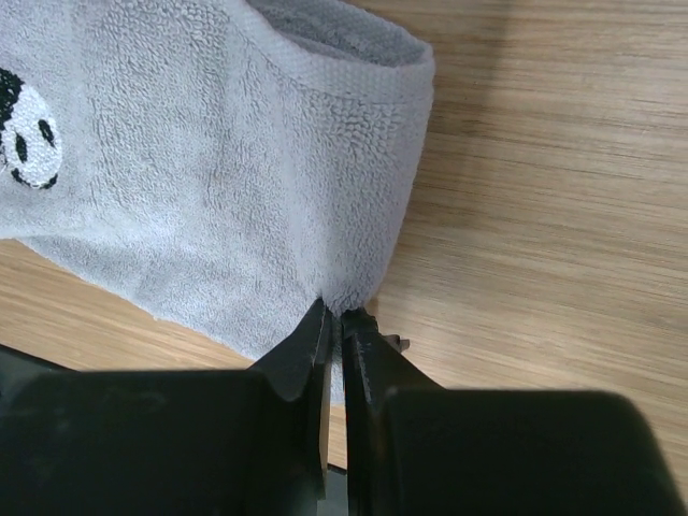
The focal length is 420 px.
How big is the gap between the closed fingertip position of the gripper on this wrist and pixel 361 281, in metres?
0.023

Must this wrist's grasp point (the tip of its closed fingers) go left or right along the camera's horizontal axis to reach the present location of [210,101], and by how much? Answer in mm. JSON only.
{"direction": "left", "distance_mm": 39}

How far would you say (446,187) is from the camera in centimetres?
12.7

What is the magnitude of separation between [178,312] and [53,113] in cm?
8.6

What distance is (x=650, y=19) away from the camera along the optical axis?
90mm

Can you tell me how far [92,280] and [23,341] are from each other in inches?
6.79

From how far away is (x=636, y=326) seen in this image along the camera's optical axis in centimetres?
13.1

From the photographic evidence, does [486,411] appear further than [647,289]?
No

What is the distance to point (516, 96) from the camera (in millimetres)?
107

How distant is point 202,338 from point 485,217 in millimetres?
158

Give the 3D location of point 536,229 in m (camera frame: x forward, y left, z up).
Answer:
(0.125, -0.057, 0.008)

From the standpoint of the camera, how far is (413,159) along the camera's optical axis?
0.116 m

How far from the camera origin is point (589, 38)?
0.095 metres

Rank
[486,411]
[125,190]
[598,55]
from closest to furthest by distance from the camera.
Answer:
1. [486,411]
2. [598,55]
3. [125,190]

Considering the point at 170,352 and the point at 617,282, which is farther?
the point at 170,352

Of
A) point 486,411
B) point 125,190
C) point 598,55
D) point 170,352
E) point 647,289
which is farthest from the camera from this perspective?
point 170,352

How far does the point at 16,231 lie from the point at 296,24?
15.3cm

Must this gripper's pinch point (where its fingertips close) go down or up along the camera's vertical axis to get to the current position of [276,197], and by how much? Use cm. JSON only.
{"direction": "up", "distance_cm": 3.8}

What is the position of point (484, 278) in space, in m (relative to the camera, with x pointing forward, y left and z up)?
(0.141, -0.046, -0.007)

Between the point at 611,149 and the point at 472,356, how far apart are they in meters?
0.088

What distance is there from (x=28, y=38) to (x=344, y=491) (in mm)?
264

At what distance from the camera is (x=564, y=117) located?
0.347ft

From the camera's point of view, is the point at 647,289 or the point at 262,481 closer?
the point at 262,481

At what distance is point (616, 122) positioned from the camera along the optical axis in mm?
103

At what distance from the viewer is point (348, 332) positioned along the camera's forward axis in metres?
0.113

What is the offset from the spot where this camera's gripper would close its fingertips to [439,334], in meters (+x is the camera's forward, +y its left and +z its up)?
(0.012, -0.039, -0.012)

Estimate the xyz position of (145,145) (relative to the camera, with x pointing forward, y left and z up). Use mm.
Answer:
(142, 68, 38)
